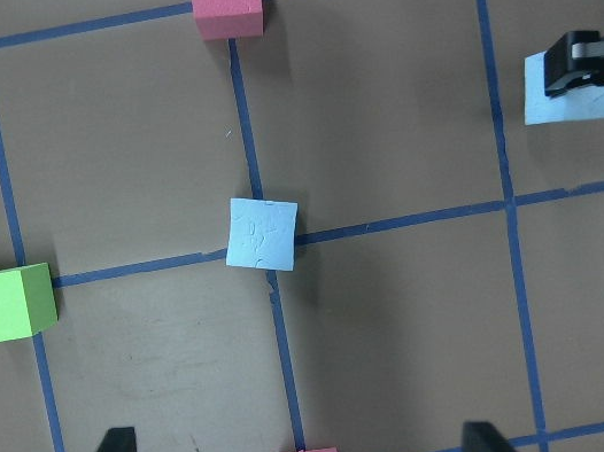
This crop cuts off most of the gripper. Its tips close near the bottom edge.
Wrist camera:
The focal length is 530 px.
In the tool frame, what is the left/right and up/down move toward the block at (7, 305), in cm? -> The in-plane displacement from the gripper axis to the block at (7, 305) amounts to 23.3 centimeters to the left and 3.1 centimeters down.
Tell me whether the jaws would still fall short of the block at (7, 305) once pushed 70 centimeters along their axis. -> nope
